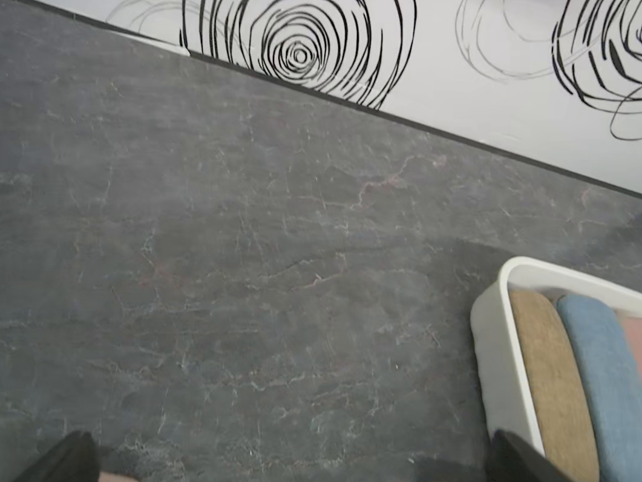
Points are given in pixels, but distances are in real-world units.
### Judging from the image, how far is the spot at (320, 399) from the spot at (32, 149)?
33.3 centimetres

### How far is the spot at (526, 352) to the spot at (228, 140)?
35.2 centimetres

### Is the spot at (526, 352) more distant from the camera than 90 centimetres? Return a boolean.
False

